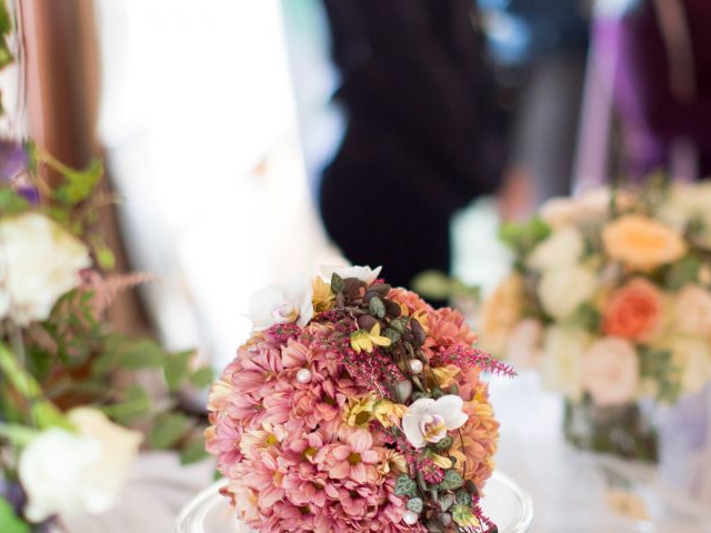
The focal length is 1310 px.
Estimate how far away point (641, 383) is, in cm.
131.4
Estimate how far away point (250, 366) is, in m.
0.907
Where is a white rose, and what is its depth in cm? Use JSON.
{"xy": [22, 269], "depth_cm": 77.8}
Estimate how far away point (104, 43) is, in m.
1.795
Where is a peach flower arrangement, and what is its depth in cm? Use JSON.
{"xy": [626, 295], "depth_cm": 130.0}
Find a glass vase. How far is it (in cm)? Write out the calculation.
Pixel: (610, 431)
Edge pixels: (563, 418), (656, 442)
Size in the image = √((656 - 563)² + (442 - 418)²) = 96 px
Actual size ≈ 10.1 cm
Distance from the camera = focal length × actual size / size in the image = 1310 × 10.1 / 96 = 137.8 cm
